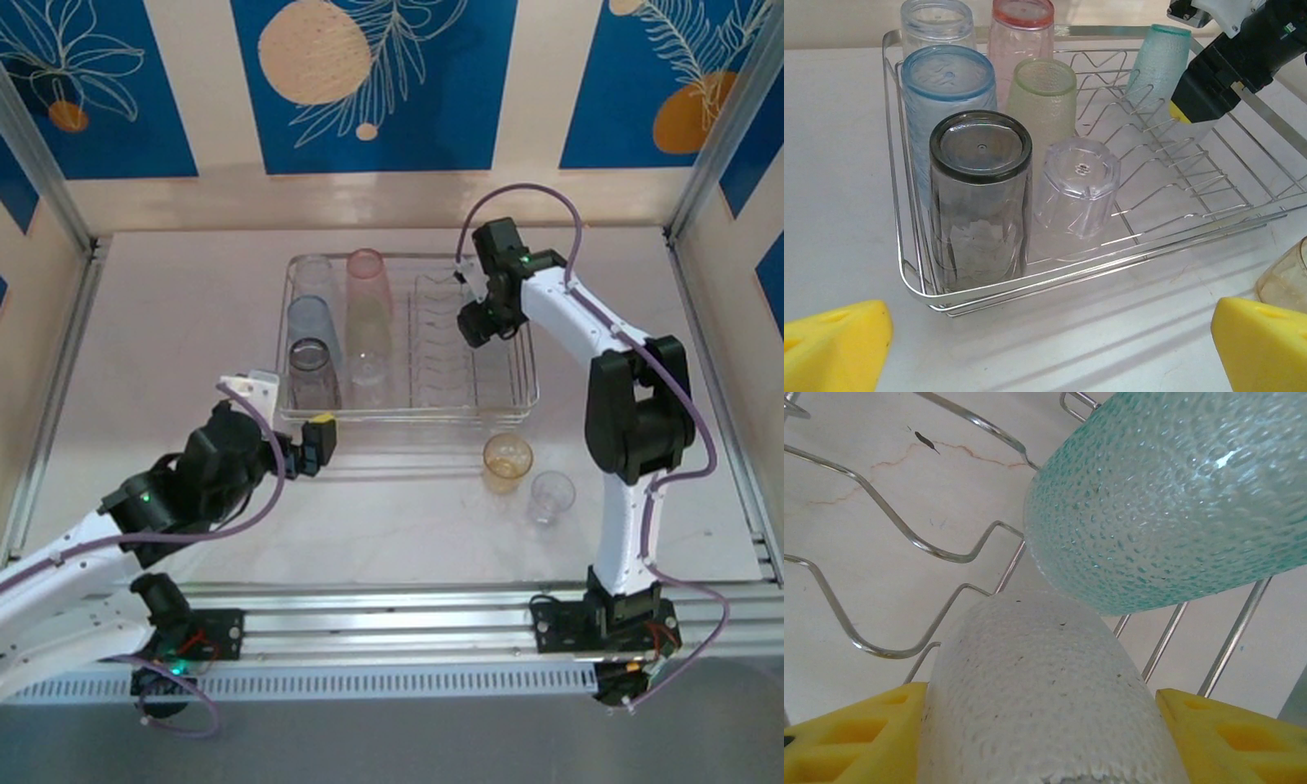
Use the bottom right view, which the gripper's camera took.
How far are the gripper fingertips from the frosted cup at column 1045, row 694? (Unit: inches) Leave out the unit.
1.3
